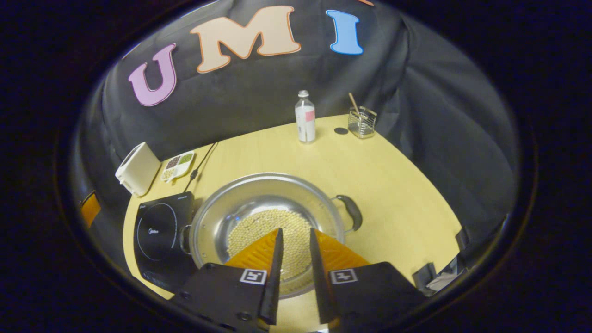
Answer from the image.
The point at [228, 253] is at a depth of 9.5 inches.
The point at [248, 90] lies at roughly 17.8 inches from the camera.
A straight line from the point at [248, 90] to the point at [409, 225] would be 26.9 inches long.
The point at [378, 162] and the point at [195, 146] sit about 28.7 inches from each other.
